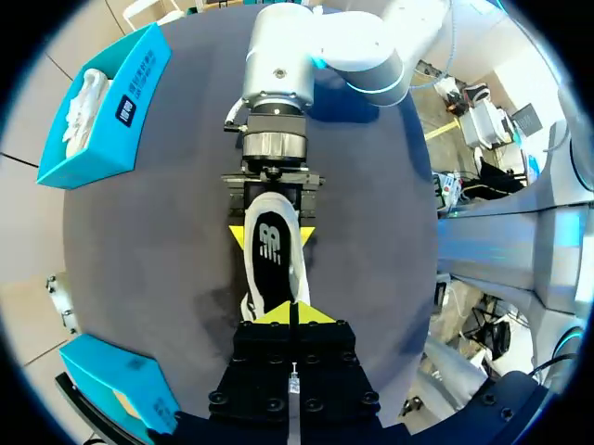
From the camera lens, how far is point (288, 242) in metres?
0.28

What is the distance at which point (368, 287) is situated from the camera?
33.4 cm

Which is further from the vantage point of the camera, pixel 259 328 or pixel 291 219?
pixel 291 219

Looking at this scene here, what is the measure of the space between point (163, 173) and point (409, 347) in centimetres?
64.7

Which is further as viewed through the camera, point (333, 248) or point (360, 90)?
point (333, 248)

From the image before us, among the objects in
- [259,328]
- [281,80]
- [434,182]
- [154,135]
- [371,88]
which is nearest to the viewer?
[259,328]

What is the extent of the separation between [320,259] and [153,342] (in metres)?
0.39

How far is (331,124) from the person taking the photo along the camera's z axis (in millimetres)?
332

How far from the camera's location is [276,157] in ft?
0.56

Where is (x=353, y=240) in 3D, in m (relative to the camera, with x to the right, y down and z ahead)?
(0.101, 0.024, 0.331)

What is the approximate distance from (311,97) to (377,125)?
0.21 metres

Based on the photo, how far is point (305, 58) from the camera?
0.599ft

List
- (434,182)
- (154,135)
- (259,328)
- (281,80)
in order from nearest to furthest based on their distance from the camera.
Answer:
(259,328)
(281,80)
(154,135)
(434,182)

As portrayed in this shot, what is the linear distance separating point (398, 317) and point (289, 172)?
35.9cm

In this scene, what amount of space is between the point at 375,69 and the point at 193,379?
62.6 centimetres

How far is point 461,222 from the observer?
1.802 feet

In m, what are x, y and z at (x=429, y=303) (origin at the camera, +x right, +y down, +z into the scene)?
(0.312, 0.178, 0.354)

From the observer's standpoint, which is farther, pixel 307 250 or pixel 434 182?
pixel 434 182

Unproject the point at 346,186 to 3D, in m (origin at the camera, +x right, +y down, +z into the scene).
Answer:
(0.090, -0.071, 0.332)

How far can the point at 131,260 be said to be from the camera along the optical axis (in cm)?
27.8

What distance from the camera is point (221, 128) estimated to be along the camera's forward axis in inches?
12.09

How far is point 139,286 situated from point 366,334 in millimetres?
457

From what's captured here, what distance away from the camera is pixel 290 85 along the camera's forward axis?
0.19 m
